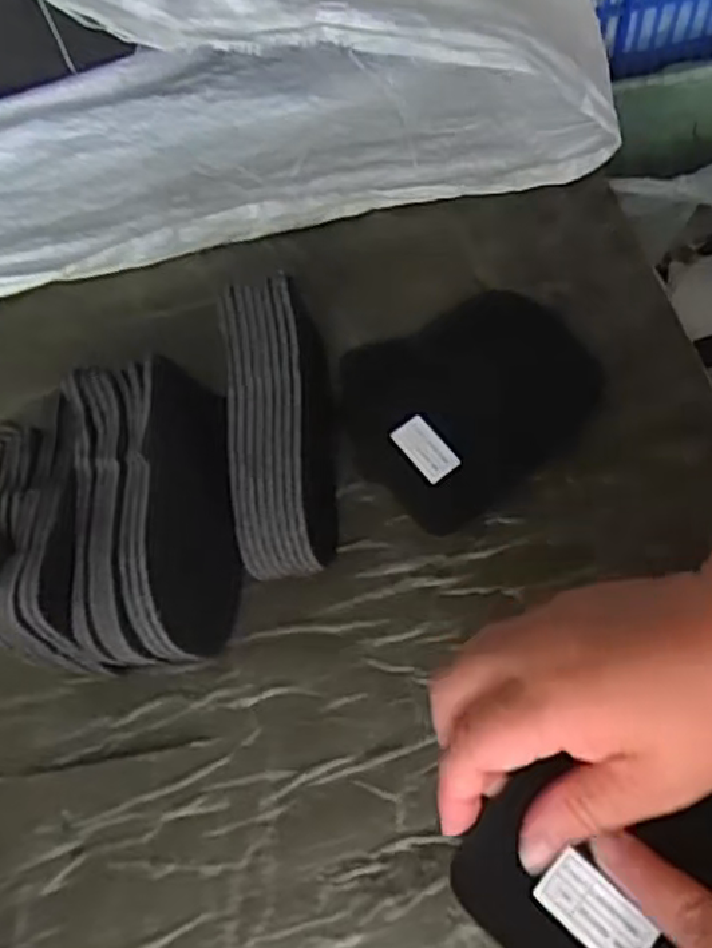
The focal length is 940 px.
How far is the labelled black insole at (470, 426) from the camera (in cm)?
55.5
